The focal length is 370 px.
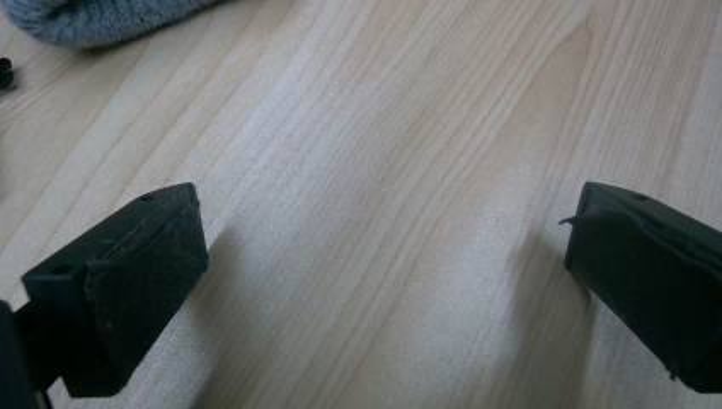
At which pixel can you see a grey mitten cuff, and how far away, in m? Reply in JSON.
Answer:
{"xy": [94, 21], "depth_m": 0.112}

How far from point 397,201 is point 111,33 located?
0.10 m

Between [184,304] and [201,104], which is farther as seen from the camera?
[201,104]

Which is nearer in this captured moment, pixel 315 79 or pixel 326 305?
pixel 326 305

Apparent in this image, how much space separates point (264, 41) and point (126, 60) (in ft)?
0.15

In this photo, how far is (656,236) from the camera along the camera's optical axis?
0.06 m

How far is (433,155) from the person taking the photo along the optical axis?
0.11 meters

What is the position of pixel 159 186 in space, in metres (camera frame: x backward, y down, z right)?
(-0.103, -0.005, -0.057)

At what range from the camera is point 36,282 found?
5.0cm

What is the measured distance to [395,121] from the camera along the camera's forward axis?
0.365 feet

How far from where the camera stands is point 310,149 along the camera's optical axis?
4.23 inches

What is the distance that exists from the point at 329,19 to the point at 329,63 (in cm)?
2.0

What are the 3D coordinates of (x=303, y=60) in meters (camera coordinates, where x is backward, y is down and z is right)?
(-0.120, -0.047, -0.019)

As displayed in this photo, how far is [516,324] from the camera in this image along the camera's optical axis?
0.09m

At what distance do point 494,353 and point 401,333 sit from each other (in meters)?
0.02

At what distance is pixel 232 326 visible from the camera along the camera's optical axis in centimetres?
8.9

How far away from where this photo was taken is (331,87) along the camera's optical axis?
11.6 centimetres
